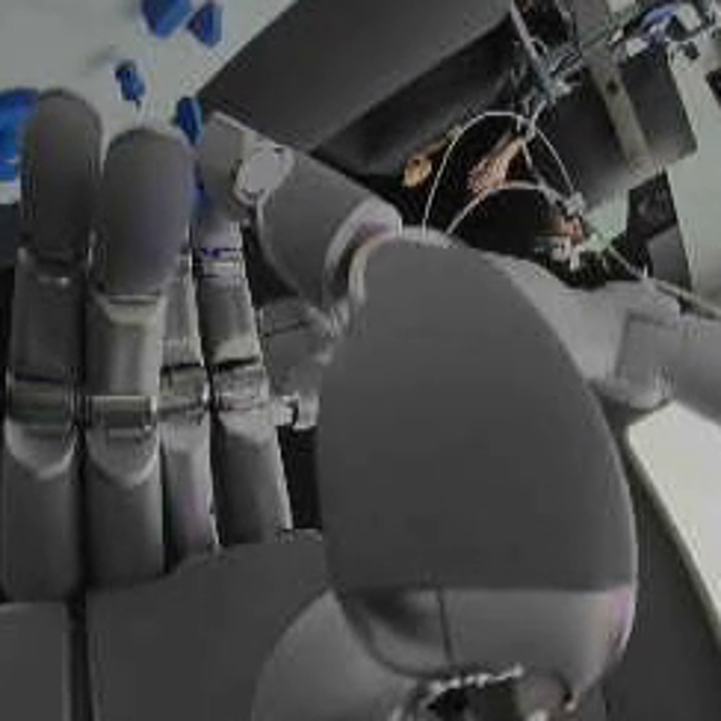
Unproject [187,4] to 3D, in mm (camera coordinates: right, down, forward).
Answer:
(-78, -137, 145)

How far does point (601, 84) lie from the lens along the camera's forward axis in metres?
0.95

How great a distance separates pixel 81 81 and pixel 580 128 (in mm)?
1293

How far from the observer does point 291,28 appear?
10.82 inches

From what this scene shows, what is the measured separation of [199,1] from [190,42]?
36 millimetres

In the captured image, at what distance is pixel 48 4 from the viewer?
0.351ft

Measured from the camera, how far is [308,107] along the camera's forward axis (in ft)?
1.57

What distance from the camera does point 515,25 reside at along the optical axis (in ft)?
3.09

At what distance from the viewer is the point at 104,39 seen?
0.15 m

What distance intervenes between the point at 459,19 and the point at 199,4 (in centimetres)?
40.1

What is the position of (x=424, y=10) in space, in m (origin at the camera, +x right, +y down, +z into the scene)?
(0.082, -0.301, 0.367)

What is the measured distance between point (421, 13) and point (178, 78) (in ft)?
0.93

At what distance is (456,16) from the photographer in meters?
0.43

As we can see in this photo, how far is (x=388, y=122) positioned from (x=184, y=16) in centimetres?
132.5

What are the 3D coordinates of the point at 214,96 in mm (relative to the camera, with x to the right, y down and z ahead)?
(-130, -195, 313)

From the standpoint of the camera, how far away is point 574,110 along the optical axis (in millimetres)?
1056

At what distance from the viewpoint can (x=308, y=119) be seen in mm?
527
